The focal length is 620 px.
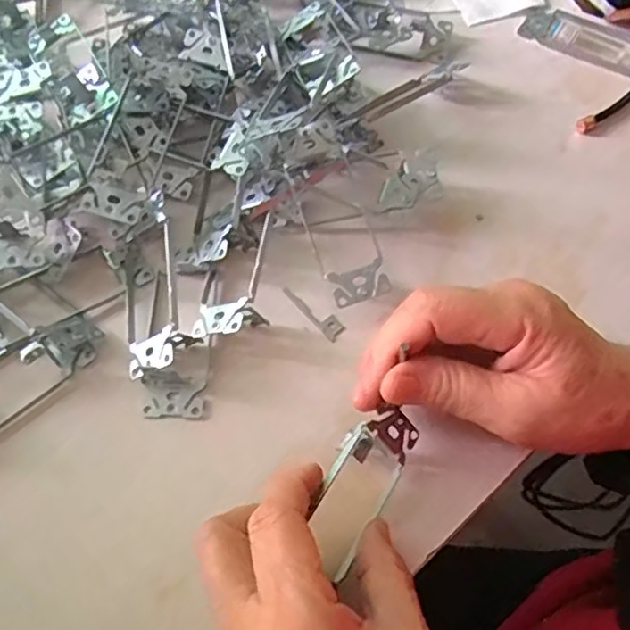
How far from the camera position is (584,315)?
0.37m

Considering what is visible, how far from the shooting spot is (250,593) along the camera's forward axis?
9.21 inches

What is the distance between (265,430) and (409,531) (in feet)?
0.29

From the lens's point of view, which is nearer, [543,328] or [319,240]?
[543,328]

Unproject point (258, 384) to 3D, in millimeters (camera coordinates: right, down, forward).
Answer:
(-31, 38, 335)

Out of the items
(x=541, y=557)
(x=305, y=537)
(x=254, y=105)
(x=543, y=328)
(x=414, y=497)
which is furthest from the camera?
(x=541, y=557)

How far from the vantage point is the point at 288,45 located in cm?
41.8

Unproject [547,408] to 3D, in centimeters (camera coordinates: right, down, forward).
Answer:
(10.2, 4.1, 26.9)

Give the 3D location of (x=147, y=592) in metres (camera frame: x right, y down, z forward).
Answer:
(-0.079, 0.131, 0.290)

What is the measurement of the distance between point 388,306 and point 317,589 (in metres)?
0.17

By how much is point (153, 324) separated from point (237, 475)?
96 millimetres

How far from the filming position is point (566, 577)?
39.5 centimetres

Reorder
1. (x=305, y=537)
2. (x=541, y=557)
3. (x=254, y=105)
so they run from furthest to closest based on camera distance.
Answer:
1. (x=541, y=557)
2. (x=254, y=105)
3. (x=305, y=537)

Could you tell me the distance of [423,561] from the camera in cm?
29.7

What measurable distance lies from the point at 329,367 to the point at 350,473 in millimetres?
58

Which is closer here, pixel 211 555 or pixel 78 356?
pixel 211 555

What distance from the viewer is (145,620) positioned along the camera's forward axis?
28.5cm

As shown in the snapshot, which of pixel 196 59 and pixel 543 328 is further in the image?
pixel 196 59

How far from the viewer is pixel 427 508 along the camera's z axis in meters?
0.31

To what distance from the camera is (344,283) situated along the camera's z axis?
345 millimetres

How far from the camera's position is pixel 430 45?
0.44 meters

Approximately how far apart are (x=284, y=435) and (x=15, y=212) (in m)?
0.19

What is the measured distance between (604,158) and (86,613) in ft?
1.34
